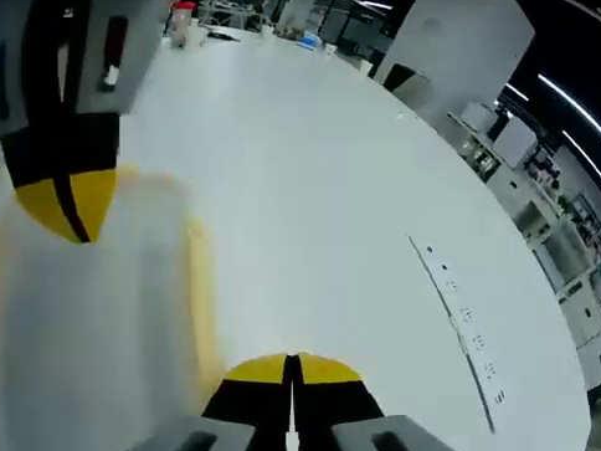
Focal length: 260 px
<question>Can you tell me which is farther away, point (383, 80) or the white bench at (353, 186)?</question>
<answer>point (383, 80)</answer>
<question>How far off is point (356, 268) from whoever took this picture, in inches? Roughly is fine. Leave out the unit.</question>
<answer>10</answer>
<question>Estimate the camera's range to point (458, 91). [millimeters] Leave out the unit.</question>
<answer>2217</answer>
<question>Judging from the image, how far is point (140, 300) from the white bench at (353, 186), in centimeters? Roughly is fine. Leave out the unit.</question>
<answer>30</answer>
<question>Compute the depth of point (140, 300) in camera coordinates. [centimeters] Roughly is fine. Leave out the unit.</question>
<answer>16</answer>
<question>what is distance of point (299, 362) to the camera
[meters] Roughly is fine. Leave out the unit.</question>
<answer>0.09</answer>
